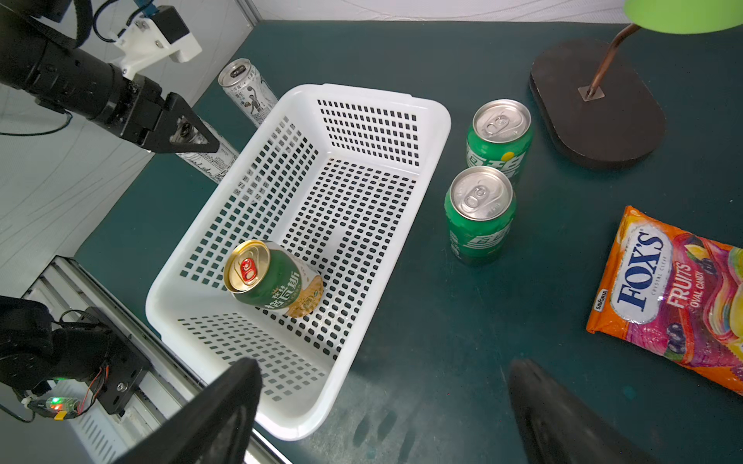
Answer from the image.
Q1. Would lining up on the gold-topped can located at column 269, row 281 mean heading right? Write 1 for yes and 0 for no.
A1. 0

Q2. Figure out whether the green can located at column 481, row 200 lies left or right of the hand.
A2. Right

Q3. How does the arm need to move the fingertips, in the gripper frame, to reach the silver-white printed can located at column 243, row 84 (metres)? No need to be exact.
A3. 0.20 m to the left, 0.09 m up and 0.37 m forward

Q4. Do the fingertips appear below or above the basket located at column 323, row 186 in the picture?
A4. Below

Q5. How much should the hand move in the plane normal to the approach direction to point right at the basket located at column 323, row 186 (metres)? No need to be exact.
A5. 0.10 m to the left and 0.05 m down

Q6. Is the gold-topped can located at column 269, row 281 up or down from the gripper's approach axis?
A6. Down

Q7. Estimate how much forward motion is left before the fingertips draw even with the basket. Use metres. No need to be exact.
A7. 0.37 m

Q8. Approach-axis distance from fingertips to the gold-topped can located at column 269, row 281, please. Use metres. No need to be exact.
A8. 0.15 m

